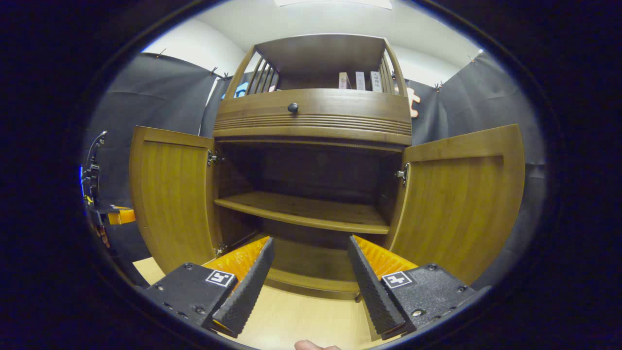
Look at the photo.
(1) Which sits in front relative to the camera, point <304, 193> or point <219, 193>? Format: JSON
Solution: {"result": "point <219, 193>"}
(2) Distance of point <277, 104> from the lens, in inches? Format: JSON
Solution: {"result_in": 14.2}
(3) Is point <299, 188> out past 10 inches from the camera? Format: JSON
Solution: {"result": true}
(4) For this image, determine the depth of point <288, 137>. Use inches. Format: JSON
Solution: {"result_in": 14.1}
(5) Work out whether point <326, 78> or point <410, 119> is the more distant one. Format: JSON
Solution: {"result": "point <326, 78>"}
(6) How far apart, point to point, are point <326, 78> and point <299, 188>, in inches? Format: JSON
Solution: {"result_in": 27.8}
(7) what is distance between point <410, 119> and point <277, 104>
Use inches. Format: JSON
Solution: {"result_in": 13.4}
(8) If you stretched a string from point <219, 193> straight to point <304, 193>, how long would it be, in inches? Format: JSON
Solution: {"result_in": 15.1}
